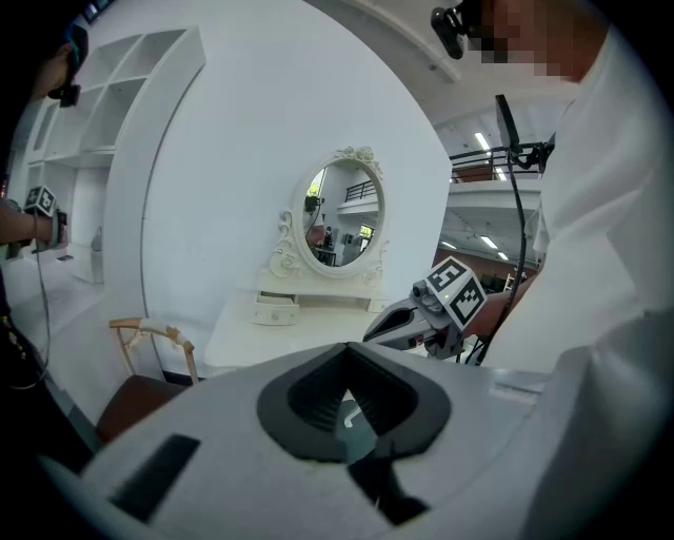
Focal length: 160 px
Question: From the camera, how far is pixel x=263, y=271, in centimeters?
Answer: roughly 70.7 cm

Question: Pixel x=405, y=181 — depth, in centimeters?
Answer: roughly 98.7 cm

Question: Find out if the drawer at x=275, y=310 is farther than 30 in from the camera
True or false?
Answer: false

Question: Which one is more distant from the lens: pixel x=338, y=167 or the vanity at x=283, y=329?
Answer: pixel x=338, y=167

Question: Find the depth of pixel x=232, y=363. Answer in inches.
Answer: roughly 13.1 in

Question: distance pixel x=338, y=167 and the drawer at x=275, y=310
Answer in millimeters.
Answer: roughly 779 mm

